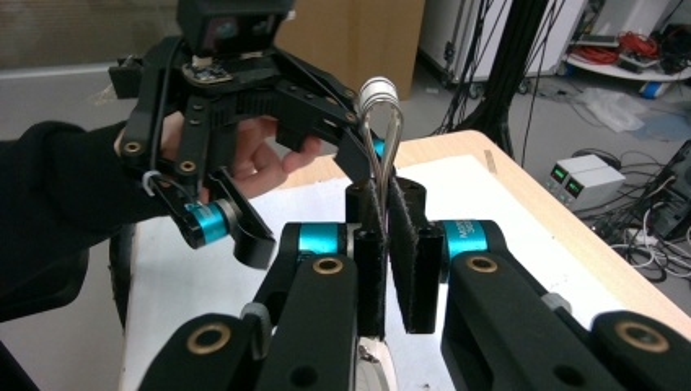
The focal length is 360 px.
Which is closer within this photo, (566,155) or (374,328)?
(374,328)

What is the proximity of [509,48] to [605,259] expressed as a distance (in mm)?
924

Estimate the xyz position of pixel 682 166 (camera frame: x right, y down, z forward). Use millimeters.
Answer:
(1179, -98, 1234)

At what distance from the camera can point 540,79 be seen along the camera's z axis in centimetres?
235.7

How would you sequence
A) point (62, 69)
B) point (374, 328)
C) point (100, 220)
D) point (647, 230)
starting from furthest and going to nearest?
point (62, 69)
point (647, 230)
point (100, 220)
point (374, 328)

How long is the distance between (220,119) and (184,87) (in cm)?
2.3

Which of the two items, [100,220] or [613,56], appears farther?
[613,56]

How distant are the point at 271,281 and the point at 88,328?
132.3 centimetres

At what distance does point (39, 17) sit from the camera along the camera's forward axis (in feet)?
6.985

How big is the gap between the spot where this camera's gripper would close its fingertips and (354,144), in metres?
0.082

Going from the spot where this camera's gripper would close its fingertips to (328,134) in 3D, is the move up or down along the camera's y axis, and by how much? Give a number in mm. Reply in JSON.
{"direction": "up", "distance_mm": 40}

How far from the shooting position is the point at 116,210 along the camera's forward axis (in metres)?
0.255

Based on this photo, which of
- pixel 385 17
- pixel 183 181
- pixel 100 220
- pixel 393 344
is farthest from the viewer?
pixel 385 17

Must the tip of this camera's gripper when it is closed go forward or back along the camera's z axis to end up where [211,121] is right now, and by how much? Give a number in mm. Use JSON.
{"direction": "forward", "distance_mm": 62}

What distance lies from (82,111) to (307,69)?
2.368 m

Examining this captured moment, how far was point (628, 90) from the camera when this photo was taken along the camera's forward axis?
89.22 inches

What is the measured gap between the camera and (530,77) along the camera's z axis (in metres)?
2.275

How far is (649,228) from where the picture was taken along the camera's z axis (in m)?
1.330

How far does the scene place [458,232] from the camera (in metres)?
0.081

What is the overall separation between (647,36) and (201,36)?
3.149 m

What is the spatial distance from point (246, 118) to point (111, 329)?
3.895ft

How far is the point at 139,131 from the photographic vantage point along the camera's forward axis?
0.499 ft

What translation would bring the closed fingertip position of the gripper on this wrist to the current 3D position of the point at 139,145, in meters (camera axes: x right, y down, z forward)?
(-0.096, -0.027, 0.037)

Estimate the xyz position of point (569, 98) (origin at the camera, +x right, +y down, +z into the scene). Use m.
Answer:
(1.380, -0.594, 2.166)

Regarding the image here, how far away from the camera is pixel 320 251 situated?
82 mm

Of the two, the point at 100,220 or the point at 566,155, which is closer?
the point at 100,220

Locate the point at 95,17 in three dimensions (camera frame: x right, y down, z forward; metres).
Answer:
(-1.563, -1.113, 2.197)
